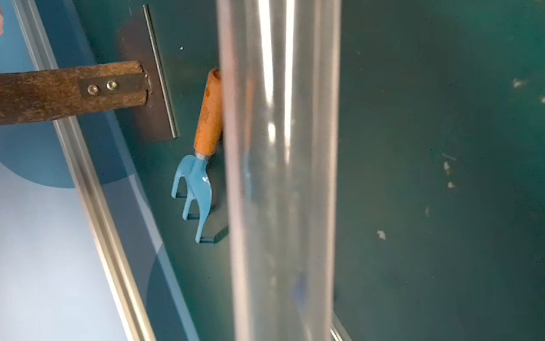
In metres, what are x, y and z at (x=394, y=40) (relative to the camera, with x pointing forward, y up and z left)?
(0.199, 0.061, -0.062)

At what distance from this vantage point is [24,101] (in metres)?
0.393

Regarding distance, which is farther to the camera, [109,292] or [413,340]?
[109,292]

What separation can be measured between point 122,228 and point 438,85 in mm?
492

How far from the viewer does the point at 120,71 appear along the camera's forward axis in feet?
1.467

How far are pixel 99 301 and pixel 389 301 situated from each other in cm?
43.6

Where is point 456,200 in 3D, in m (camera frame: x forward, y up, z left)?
(0.193, -0.014, -0.091)

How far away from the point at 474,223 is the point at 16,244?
1.802 ft

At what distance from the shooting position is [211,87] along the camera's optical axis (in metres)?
0.319

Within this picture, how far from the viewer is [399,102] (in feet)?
0.679

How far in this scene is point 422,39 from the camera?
0.615ft

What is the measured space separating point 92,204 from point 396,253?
1.429 ft

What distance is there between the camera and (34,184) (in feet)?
1.812

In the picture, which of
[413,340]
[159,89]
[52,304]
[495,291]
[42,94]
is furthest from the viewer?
[52,304]

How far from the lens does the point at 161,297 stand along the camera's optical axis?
56.4cm

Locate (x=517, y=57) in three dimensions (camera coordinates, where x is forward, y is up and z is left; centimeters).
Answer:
(15.6, 4.2, -9.8)

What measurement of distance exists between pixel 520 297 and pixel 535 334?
0.017 m

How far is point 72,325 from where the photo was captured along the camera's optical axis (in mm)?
522

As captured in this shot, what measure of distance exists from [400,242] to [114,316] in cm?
45.2

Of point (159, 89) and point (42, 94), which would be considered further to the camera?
point (159, 89)

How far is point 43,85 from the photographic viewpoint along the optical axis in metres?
0.401

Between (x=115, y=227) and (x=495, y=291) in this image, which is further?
(x=115, y=227)

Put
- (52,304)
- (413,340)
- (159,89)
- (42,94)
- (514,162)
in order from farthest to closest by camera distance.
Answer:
(52,304) > (159,89) > (42,94) > (413,340) > (514,162)
